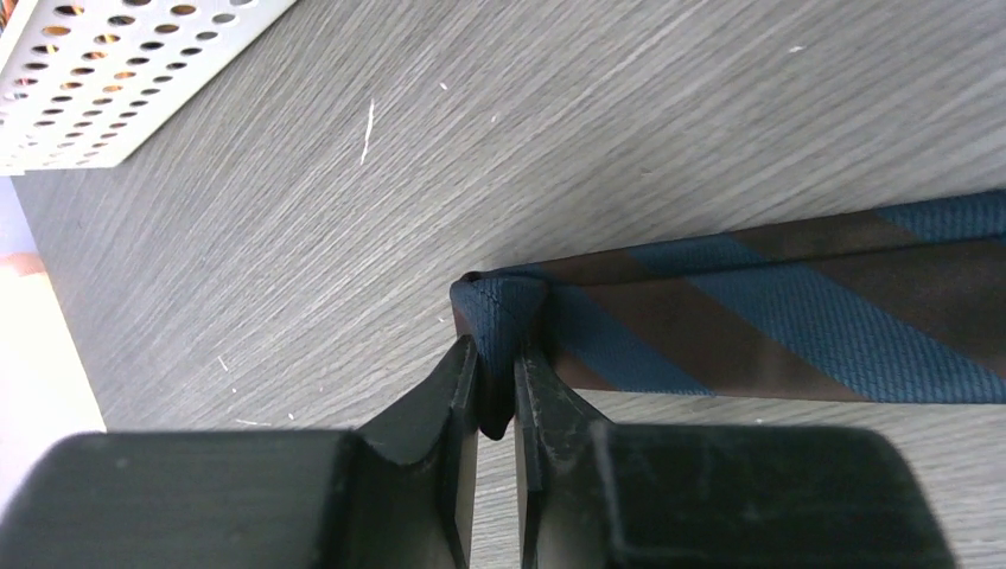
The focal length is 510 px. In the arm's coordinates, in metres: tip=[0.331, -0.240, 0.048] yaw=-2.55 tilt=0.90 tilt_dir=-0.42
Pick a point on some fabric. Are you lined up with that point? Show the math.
Fabric: pixel (840, 307)
Going straight down, the gripper lands at: (543, 328)
Offset right in the picture ≈ 0.084 m
Offset up in the picture ≈ 0.017 m
Picture right, in the arm's axes = (cos(yaw), sin(yaw)) = (cos(-2.55), sin(-2.55)) = (-0.830, -0.558)
Picture up, in the arm's axes = (-sin(yaw), cos(yaw)) = (0.558, -0.830)
Move = offset right × picture right + offset up × picture up = 0.084 × (-0.830, -0.558) + 0.017 × (0.558, -0.830) = (-0.060, -0.061) m
Target = tip + move = (0.331, -0.240) + (-0.060, -0.061) = (0.271, -0.301) m
Length of the move = √((-0.060)² + (-0.061)²) = 0.086 m
Lined up (within 0.02 m)? 0.086 ≥ 0.02, so no
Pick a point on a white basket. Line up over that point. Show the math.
White basket: pixel (106, 65)
Going straight down, the gripper lands at: (543, 328)
Offset right in the picture ≈ -0.180 m
Offset up in the picture ≈ 0.101 m
Picture right, in the arm's axes = (cos(yaw), sin(yaw)) = (cos(-2.55), sin(-2.55)) = (-0.830, -0.558)
Picture up, in the arm's axes = (-sin(yaw), cos(yaw)) = (0.558, -0.830)
Move = offset right × picture right + offset up × picture up = -0.180 × (-0.830, -0.558) + 0.101 × (0.558, -0.830) = (0.206, 0.017) m
Target = tip + move = (0.331, -0.240) + (0.206, 0.017) = (0.537, -0.223) m
Length of the move = √(0.206² + 0.017²) = 0.207 m
Already lined up (within 0.02 m)? 0.207 ≥ 0.02, so no
